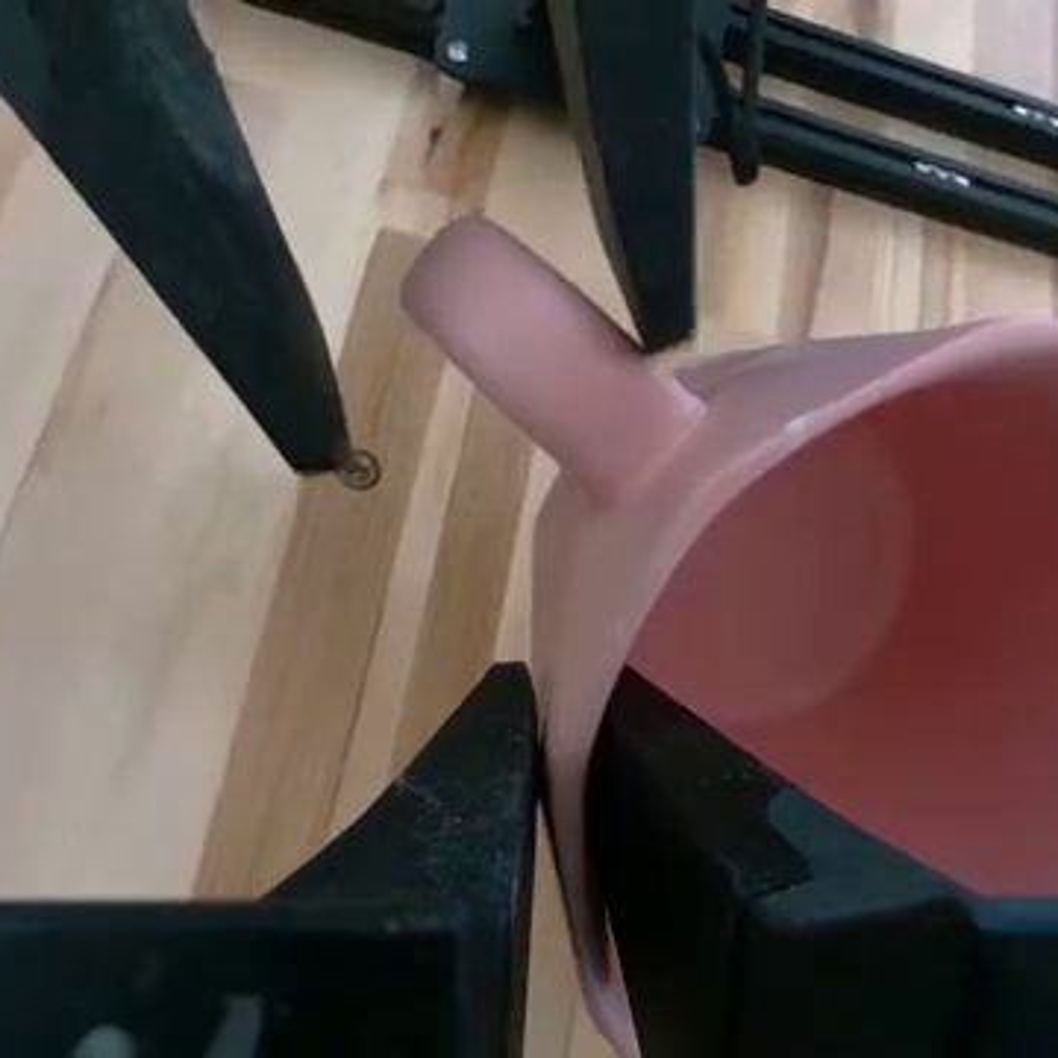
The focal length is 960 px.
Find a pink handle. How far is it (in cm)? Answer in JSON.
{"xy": [533, 342], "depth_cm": 9.9}
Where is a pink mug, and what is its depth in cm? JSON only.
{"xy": [1003, 559], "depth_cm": 13.5}
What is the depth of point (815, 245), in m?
0.443
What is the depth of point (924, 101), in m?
0.466
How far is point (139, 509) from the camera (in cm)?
35.0
